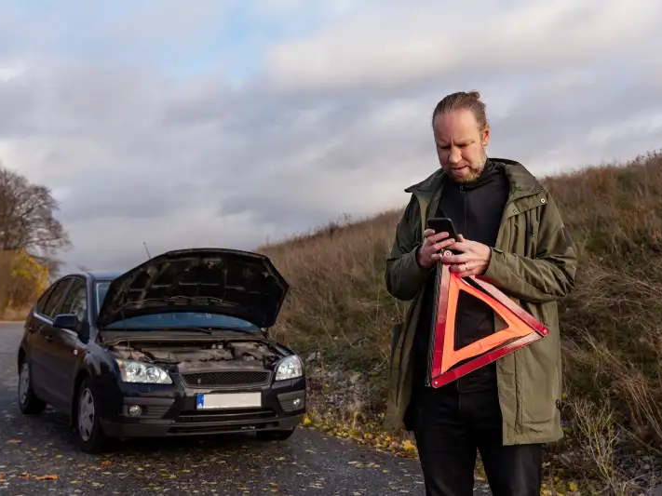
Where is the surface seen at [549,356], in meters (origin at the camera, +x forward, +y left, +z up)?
(2.46, -0.76, -0.38)

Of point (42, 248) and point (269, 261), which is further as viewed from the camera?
point (42, 248)

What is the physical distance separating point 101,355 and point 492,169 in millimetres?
4737

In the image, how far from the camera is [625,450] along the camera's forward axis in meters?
5.90

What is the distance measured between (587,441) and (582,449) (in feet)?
0.47

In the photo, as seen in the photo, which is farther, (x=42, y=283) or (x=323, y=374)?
(x=42, y=283)

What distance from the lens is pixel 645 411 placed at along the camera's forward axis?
5687mm

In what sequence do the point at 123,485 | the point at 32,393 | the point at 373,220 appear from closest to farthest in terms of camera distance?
the point at 123,485 → the point at 32,393 → the point at 373,220

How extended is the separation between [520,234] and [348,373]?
7.65m

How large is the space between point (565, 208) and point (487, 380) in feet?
33.2

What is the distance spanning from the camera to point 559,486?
18.3 ft

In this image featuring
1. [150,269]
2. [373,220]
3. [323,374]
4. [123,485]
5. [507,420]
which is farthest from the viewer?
[373,220]

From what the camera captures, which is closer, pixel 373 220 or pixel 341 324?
pixel 341 324

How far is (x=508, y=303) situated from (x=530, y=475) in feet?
1.95

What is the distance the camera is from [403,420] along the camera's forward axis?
2640mm

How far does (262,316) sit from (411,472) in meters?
2.33

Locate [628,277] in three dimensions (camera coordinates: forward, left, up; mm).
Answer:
(7961, -3323, -333)

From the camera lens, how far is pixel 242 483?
5.54 meters

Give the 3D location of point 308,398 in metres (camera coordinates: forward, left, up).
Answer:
(9.36, 0.29, -1.99)

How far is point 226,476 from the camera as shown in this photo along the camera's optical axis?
5731 mm

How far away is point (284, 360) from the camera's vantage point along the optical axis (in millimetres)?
6654

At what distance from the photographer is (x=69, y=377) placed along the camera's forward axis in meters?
6.90

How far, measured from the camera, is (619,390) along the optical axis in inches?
249
